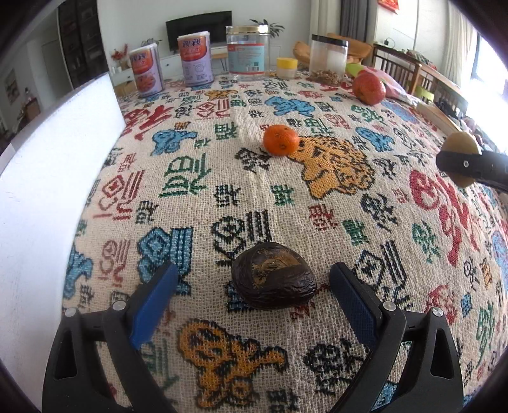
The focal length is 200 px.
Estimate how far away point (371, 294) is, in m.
0.072
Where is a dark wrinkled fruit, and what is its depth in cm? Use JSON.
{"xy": [273, 279], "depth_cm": 8.4}
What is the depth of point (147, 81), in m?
0.304
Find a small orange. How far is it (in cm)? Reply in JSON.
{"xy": [281, 139], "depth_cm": 16.4}
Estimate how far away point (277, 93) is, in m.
0.285
